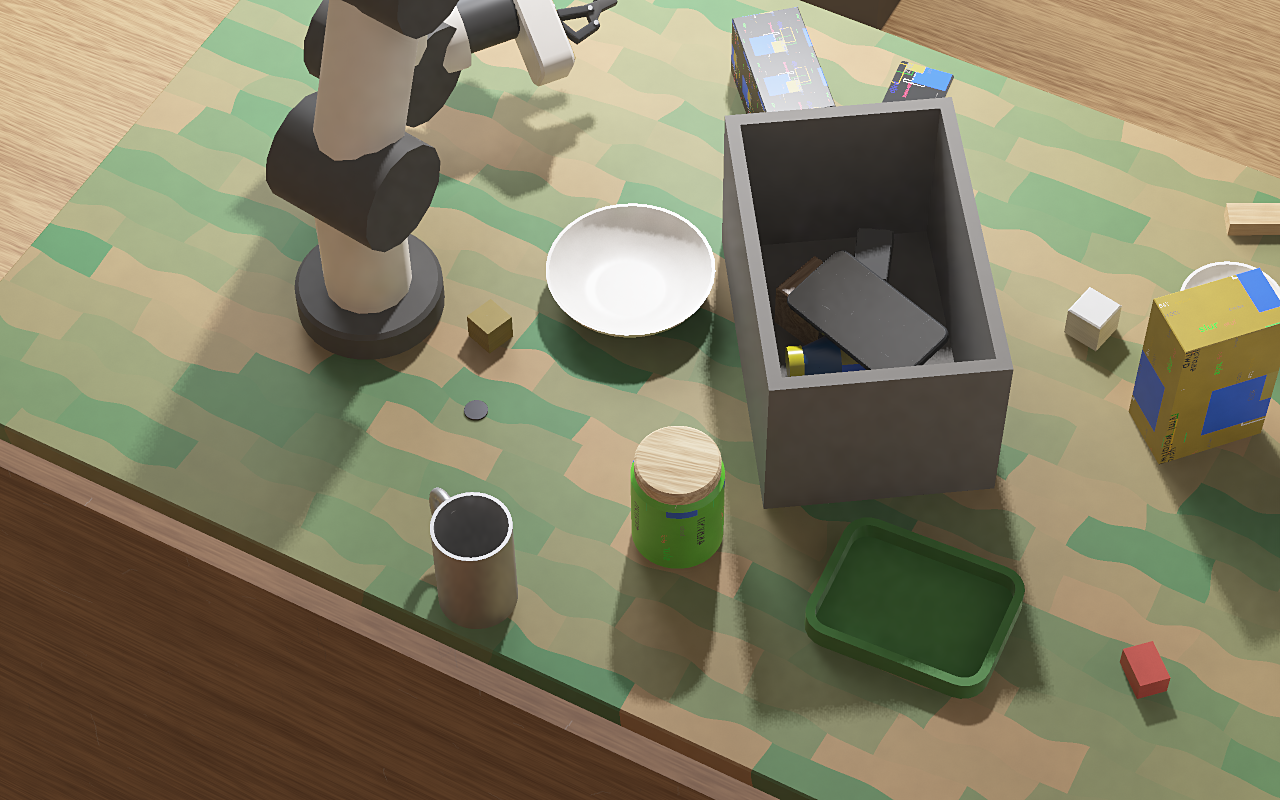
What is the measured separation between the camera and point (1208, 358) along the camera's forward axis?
2.33m

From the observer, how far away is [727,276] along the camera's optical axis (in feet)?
8.43

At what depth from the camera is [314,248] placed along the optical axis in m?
2.55

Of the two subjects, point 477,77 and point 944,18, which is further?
point 944,18

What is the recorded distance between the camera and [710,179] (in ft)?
8.65

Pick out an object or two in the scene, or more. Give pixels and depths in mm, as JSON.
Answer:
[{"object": "block", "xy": [490, 326], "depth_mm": 2501}, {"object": "jar", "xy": [677, 497], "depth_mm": 2294}]

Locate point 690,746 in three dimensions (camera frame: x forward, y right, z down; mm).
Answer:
(2285, 41, 281)

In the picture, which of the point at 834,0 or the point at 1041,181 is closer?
the point at 1041,181

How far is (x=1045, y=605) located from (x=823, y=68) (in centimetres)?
63.2

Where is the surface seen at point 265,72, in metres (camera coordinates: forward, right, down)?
(2.723, -0.361, -0.316)

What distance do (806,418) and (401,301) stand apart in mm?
412

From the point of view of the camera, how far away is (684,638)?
2340mm

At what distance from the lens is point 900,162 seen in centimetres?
251.2

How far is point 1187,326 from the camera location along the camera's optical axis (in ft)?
7.63

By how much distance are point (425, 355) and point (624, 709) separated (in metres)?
0.41

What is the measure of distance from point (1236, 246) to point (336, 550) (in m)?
0.87

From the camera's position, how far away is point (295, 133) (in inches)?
93.42

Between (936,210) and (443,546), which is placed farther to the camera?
(936,210)
